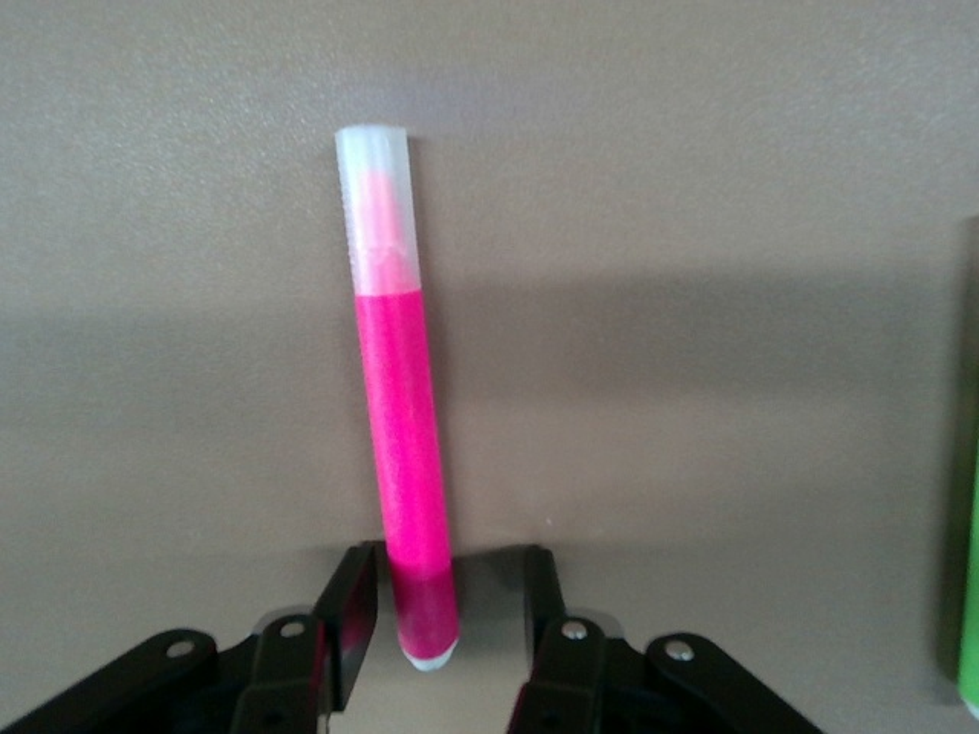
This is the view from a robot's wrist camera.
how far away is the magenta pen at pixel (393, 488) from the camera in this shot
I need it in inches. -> The magenta pen at pixel (393, 488) sits 5.5 inches from the camera.
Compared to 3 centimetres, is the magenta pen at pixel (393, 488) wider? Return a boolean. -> false
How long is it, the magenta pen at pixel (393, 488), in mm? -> The longest side of the magenta pen at pixel (393, 488) is approximately 131 millimetres.
